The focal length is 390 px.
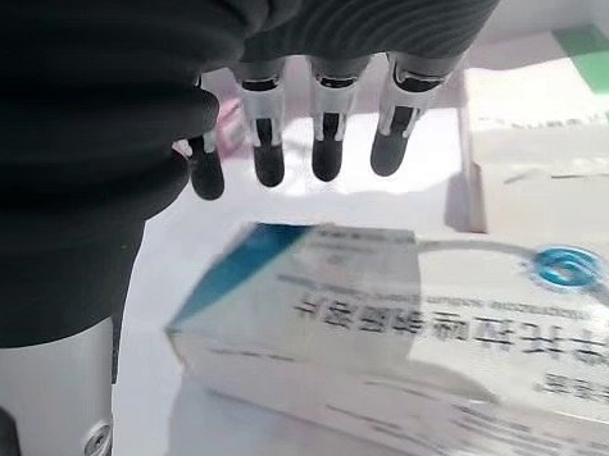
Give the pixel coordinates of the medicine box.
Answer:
(433, 356)

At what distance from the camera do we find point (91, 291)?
0.053 metres

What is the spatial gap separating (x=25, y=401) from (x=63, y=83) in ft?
0.157

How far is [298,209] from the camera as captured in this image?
0.713ft

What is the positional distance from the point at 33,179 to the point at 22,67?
12 mm

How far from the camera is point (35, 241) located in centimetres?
4.5

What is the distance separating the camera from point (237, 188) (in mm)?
245

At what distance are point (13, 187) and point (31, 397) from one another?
35mm

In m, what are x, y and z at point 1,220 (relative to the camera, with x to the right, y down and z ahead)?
(-0.034, -0.001, 0.043)

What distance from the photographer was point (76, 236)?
47 millimetres

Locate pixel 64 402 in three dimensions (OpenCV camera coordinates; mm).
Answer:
(-38, 28, 61)

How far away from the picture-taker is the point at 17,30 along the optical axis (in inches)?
1.41

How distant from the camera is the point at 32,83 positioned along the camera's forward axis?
0.126ft

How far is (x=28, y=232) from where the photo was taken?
4.4 centimetres
